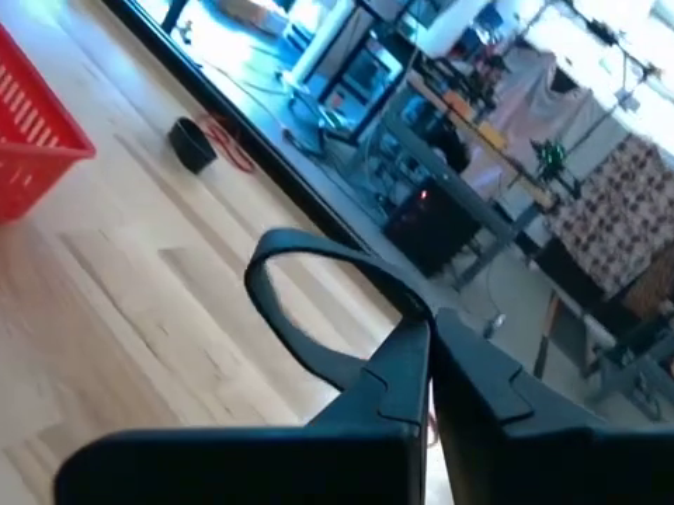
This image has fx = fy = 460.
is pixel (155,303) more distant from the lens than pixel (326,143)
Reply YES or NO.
NO.
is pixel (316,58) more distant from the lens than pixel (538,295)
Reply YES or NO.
YES.
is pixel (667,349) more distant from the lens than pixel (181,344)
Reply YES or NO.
YES.
